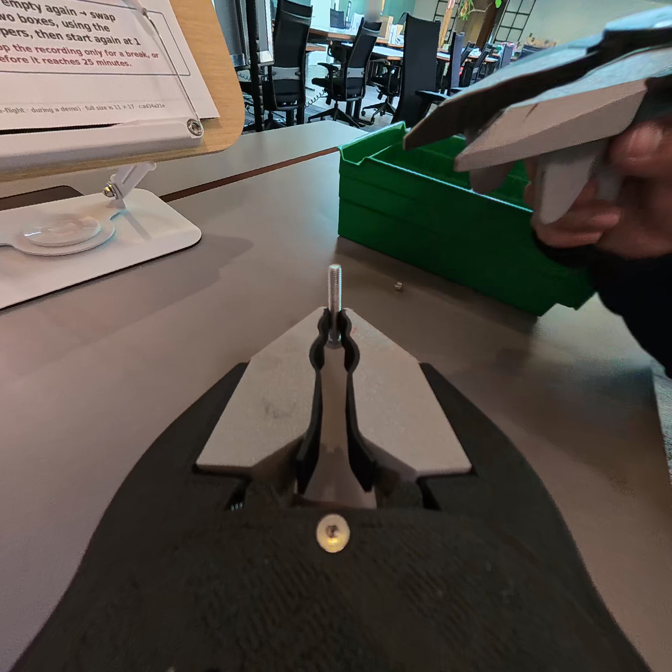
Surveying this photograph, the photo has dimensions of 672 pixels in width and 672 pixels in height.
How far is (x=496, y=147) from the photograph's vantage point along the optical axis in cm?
11.2

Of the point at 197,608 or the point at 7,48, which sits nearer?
the point at 197,608

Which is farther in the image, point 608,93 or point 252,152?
point 252,152

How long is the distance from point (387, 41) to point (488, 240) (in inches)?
259.39

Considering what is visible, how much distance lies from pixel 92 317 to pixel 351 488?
0.25 metres

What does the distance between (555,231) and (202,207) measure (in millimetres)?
393

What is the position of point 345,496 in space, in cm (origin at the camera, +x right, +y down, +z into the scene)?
(0.6, 9.8, 17.3)

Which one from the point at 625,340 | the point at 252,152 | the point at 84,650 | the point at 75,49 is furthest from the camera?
the point at 252,152

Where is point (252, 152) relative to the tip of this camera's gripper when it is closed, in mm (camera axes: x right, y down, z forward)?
(-160, -340, 393)

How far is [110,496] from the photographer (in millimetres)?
157

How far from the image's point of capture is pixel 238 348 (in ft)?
0.77

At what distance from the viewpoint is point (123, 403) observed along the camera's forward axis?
0.19 metres

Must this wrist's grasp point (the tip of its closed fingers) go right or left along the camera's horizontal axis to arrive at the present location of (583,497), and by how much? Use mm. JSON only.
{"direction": "right", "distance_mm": 169}

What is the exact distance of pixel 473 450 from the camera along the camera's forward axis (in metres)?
0.07

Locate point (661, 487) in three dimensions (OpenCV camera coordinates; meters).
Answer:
(0.235, 0.109, 0.204)

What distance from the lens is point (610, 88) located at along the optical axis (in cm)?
10.3

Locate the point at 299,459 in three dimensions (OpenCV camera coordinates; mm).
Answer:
(-9, 31, 70)

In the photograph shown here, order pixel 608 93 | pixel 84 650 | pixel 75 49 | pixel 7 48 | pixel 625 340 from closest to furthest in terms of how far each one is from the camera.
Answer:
pixel 84 650
pixel 608 93
pixel 7 48
pixel 75 49
pixel 625 340

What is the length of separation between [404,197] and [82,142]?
264mm

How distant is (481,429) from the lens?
73 millimetres

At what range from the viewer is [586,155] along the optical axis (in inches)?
5.04

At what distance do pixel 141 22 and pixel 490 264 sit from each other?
359 mm

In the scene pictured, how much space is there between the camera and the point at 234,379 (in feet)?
0.29

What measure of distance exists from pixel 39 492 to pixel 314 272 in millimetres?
267

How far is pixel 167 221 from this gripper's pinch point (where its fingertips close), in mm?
302

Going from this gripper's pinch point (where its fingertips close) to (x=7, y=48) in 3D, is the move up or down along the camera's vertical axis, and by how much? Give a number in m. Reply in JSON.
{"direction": "up", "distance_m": 0.153}
